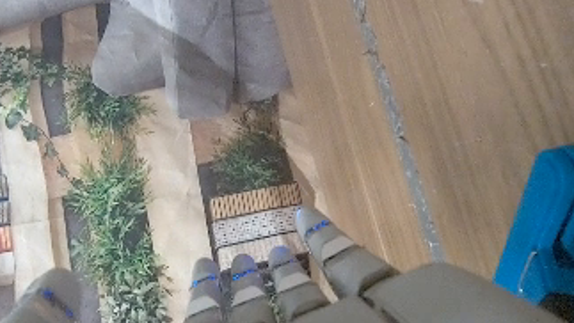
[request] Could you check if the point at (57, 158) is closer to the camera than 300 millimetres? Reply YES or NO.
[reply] NO
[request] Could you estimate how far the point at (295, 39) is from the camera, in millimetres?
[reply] 492 millimetres, roughly.
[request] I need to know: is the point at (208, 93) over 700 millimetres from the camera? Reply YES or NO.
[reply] NO
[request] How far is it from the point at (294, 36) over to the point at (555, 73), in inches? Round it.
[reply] Roughly 14 inches.
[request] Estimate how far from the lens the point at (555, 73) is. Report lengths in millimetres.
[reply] The point at (555, 73) sits about 156 millimetres away.
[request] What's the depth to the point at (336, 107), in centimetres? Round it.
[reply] Maybe 40 centimetres.
